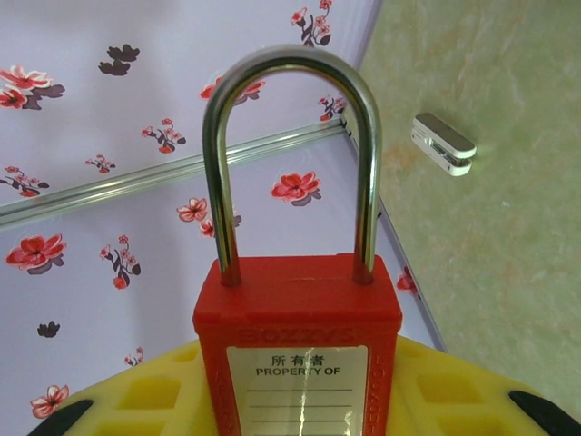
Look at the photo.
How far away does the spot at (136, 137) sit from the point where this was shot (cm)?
about 68.5 centimetres
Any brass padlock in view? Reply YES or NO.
NO
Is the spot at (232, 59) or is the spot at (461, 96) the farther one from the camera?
the spot at (232, 59)
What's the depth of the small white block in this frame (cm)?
about 44.4 centimetres
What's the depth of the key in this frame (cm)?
I can't find the key in this picture.
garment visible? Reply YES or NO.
NO
